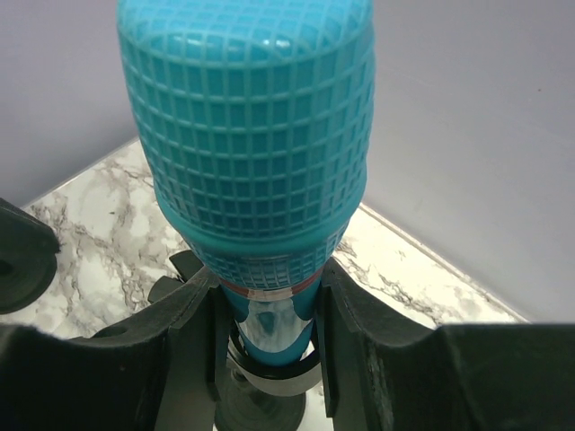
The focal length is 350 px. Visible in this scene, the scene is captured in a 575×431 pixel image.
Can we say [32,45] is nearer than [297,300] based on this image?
No

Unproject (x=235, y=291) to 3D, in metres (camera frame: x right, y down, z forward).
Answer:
(-0.015, 0.020, 0.098)

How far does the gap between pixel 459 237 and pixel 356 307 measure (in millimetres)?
437

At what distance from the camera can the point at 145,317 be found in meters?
0.082

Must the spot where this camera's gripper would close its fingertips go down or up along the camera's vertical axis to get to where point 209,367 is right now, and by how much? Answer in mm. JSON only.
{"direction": "down", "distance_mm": 21}

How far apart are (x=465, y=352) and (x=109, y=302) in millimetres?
523

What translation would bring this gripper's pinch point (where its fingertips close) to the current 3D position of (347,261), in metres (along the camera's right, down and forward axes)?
(0.088, 0.044, 0.357)

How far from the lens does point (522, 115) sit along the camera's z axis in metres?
0.316

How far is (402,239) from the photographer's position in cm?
53.0

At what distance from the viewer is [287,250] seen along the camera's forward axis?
0.073m

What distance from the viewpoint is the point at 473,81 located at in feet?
1.073

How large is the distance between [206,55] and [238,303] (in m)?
0.076

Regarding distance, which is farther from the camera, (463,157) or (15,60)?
(15,60)

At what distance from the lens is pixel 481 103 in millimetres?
336

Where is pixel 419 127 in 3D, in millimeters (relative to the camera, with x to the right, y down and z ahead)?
(149, -104, 405)

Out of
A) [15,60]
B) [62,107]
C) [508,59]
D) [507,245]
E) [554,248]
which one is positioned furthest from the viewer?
[62,107]

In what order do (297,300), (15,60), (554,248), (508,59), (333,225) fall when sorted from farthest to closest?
(15,60), (554,248), (508,59), (297,300), (333,225)

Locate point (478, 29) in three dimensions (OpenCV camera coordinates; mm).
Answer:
(160, -160, 296)

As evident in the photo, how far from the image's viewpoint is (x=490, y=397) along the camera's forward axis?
0.029m

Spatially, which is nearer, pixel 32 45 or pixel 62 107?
pixel 32 45

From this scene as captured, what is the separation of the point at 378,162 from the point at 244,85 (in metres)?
0.465

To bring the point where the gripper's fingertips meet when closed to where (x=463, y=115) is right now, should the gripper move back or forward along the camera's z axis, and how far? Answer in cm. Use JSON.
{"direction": "forward", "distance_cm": 20.8}

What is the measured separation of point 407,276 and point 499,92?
26.5cm

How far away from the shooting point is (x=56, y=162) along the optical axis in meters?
0.606

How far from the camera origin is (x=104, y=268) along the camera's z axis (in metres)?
0.501

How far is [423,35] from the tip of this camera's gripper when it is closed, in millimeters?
299

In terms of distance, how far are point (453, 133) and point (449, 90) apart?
49 mm
